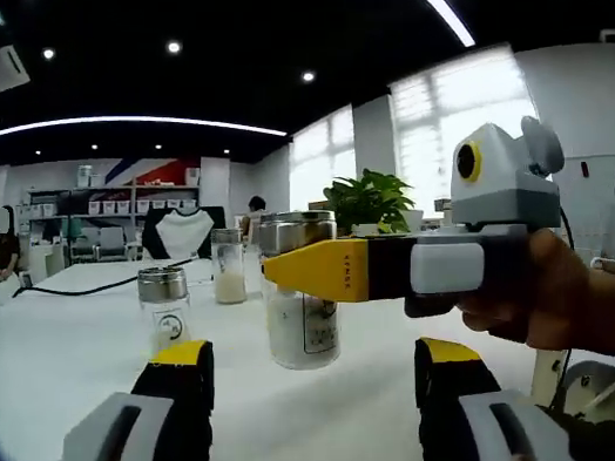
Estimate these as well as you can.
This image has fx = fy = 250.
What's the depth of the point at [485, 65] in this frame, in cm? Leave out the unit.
156.1
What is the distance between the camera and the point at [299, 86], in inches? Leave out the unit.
124.0
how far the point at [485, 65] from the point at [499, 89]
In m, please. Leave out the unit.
0.329
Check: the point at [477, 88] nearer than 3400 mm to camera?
Yep.
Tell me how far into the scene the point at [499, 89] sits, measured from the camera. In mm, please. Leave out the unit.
1518
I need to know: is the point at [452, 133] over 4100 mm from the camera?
Nope.
